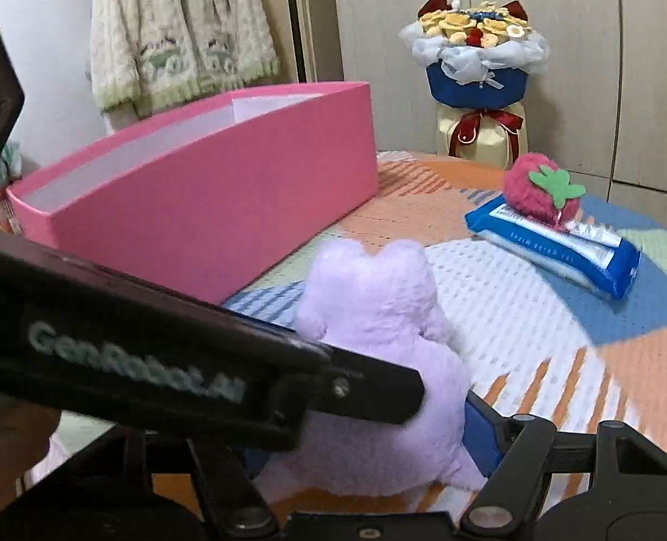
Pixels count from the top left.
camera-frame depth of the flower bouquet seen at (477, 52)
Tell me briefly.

That's 23.7 inches.

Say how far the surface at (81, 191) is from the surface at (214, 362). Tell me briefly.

Roughly 14.8 inches.

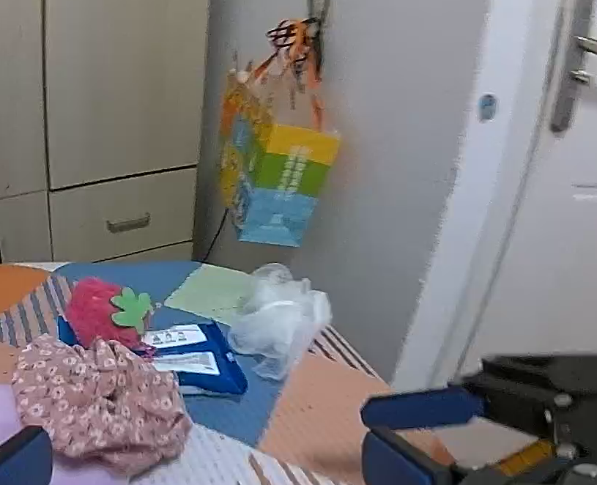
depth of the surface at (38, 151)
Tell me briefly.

That's 37.7 inches.

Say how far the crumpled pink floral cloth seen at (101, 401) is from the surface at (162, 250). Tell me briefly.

Roughly 40.6 inches.

